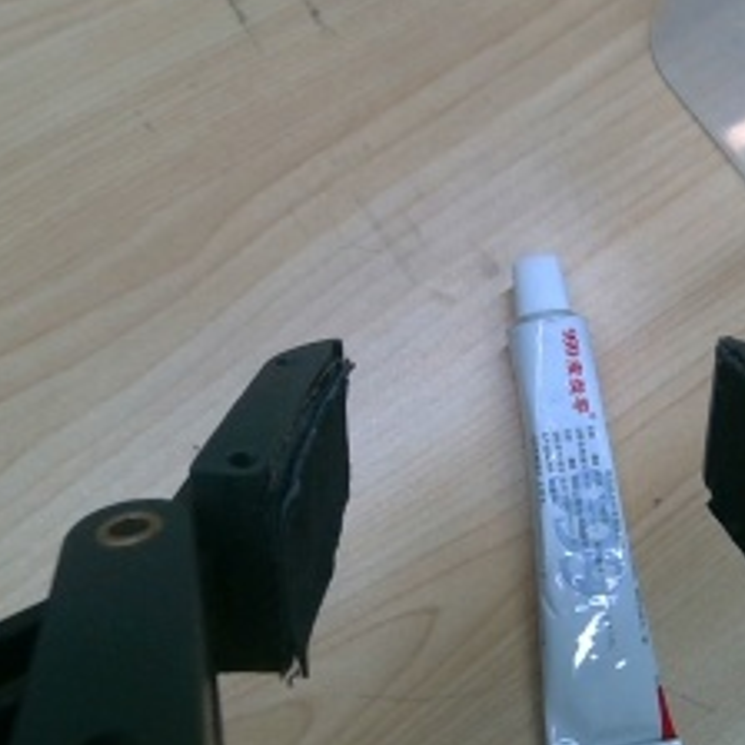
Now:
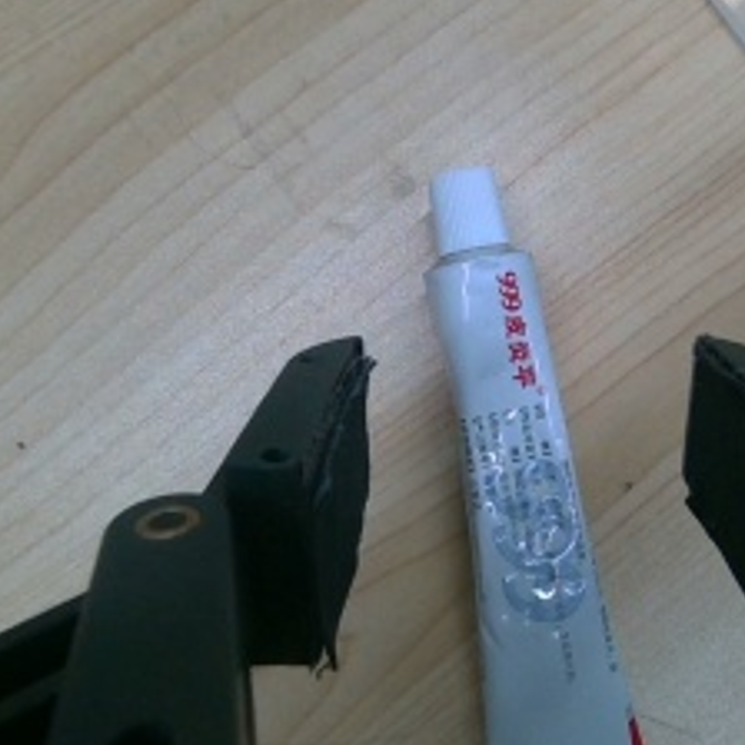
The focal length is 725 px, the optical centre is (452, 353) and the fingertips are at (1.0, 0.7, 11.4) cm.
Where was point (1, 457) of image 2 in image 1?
[181, 454]
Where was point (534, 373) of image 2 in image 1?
[587, 403]
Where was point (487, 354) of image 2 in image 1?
[553, 387]
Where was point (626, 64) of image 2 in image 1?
[657, 188]
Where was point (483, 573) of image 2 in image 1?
[545, 556]
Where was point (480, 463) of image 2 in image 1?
[546, 468]
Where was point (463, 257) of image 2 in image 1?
[537, 317]
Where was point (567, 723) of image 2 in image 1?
[608, 676]
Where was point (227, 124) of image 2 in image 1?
[363, 220]
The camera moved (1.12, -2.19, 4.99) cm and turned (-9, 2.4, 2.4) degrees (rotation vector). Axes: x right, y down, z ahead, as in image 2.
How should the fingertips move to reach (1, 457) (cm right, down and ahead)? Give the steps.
Match in image 1: (181, 454)
Lens distortion: small
With the camera's turn undone = (181, 454) rotated by (9, -2.4, -2.4) degrees = (151, 352)
Parallax in x = 151 − 1 = 150 px
Pixels from centre = 151 − 452 = -301 px
Depth = (focal length × move right − pixels from centre × move ahead) / parallax = (725 × 1.12 − (-301) × 4.99) / 150 = (812 − (-1501.99)) / 150 = 2313.99 / 150 = 15.4 cm
Right of the camera = (x − centre x) × depth / focal length = (1 − 452) × 15.4 / 725 = -9.6 cm
Down from the camera = (y − centre y) × depth / focal length = (457 − 353) × 15.4 / 725 = 2.2 cm
From the fingertips = (right, down, depth) − fingertips = (-9.6, 2.2, 15.4) − (1.0, 0.7, 11.4) = (-10.6, 1.5, 4.0) cm
Is that point where the fingertips would close? no
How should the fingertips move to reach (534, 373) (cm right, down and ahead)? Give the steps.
Match in image 1: (587, 403)
Lens distortion: small
With the camera's turn undone = (587, 403) rotated by (9, -2.4, -2.4) degrees = (556, 284)
Parallax in y = 284 − 373 = -89 px
Pixels from centre = 284 − 353 = -69 px
Depth = (focal length × move down − pixels from centre × move ahead) / parallax = (725 × (-2.19) − (-69) × 4.99) / (-89) = (-1587.75 − (-344.31)) / (-89) = -1243.44 / (-89) = 14.0 cm
Right of the camera = (x − centre x) × depth / focal length = (534 − 452) × 14.0 / 725 = 1.6 cm
Down from the camera = (y − centre y) × depth / focal length = (373 − 353) × 14.0 / 725 = 0.4 cm
From the fingertips = (right, down, depth) − fingertips = (1.6, 0.4, 14.0) − (1.0, 0.7, 11.4) = (0.6, -0.3, 2.6) cm
Is that point where the fingertips would close? no
